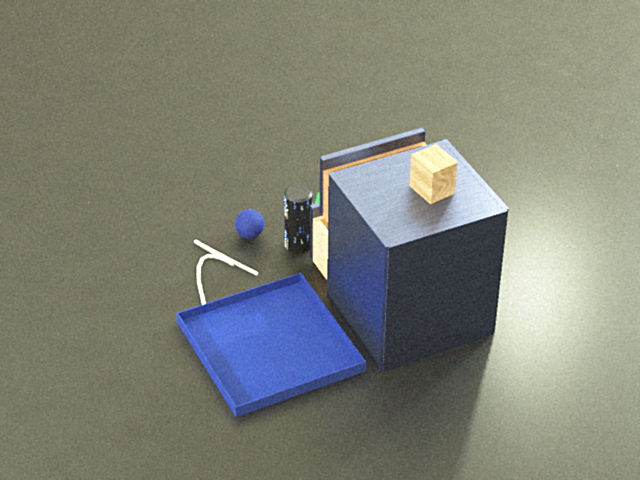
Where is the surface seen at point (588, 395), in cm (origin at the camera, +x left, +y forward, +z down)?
(-46.6, 272.9, 27.0)

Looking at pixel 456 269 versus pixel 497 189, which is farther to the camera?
pixel 497 189

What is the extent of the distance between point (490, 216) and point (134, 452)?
715 millimetres

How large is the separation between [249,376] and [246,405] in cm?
8.7

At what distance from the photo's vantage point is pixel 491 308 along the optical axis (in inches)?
110.02

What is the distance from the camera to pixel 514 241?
9.975 ft

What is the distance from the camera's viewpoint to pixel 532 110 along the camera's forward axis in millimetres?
3369

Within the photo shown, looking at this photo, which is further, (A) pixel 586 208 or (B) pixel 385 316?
(A) pixel 586 208

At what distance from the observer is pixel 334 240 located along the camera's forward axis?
9.168ft

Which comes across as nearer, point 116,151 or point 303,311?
point 303,311

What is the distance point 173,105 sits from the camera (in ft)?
11.07

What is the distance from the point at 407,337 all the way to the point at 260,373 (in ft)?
0.87

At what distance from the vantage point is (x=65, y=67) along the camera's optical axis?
3.48m

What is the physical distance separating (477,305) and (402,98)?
0.76 m

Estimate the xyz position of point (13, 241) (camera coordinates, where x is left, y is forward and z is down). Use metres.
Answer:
(0.591, 3.029, 0.003)

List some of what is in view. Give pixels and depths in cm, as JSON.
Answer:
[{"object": "ball", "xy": [249, 223], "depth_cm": 300.2}]

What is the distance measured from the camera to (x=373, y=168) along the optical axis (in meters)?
2.74

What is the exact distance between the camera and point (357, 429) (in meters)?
2.66
